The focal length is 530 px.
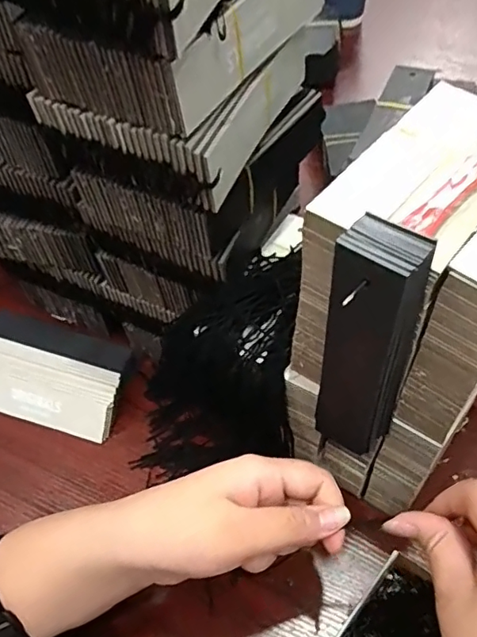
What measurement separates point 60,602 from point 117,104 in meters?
0.250

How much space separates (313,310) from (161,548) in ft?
0.474

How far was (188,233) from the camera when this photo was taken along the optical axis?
0.334 meters

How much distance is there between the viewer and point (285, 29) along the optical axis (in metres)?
0.325

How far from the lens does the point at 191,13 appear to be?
0.256 meters

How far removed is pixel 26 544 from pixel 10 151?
257mm

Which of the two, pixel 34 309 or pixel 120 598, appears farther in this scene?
pixel 34 309

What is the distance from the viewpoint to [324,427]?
11.43 inches

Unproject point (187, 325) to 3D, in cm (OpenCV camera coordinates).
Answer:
(-3.2, 1.0, 35.3)

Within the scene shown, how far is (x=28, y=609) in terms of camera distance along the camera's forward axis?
256 mm

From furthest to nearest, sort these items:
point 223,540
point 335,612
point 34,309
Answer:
point 34,309, point 335,612, point 223,540

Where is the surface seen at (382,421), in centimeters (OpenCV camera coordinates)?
(7.9, 5.8, 28.1)

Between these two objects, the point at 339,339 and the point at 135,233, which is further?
the point at 135,233

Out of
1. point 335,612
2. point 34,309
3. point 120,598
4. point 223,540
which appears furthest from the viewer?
point 34,309

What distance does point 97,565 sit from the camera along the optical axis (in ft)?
0.826

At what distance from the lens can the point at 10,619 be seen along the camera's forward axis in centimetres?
25.8

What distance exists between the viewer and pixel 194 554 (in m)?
0.242

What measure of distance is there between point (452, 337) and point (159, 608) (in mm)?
253

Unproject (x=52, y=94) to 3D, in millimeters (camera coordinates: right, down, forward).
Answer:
(-92, -105, 317)

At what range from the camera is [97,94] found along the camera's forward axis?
11.84 inches

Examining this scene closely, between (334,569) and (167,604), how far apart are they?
0.383 feet

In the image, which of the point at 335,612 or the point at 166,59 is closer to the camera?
the point at 166,59

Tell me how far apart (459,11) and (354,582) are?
3.243 ft
